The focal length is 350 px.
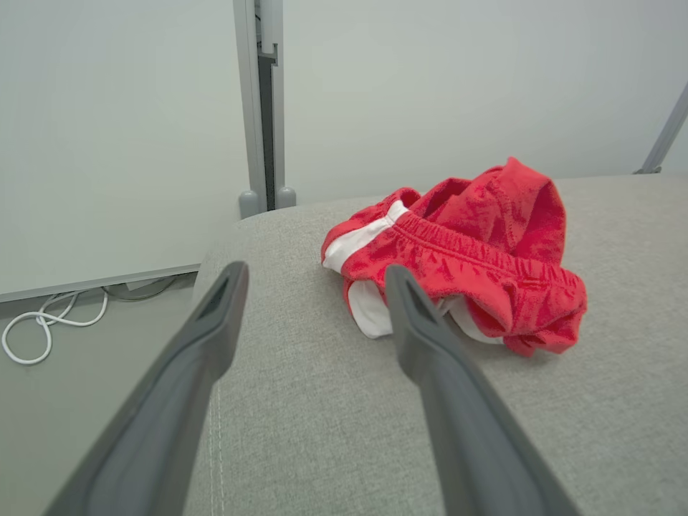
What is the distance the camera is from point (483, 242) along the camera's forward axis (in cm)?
20.5

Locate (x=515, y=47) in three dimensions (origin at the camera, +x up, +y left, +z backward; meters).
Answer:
(0.415, -0.338, -0.695)

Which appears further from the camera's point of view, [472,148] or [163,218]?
[472,148]

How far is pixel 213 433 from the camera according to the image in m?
0.21

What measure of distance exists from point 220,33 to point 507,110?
60.6 cm

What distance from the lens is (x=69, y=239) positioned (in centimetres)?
62.5

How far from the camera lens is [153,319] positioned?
722mm

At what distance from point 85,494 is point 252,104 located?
25.60 inches

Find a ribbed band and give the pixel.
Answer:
(466, 253)

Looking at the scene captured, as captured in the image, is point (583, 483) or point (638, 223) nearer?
point (583, 483)

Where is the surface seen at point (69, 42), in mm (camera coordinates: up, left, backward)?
(314, 399, -462)

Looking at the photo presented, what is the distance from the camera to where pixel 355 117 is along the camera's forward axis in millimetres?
680

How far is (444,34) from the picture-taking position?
0.64 meters

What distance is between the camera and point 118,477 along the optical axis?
50 mm

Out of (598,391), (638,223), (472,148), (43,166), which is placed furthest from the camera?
(472,148)

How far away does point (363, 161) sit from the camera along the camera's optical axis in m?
0.75

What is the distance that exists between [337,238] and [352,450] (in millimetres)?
139

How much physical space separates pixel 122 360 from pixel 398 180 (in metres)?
0.68
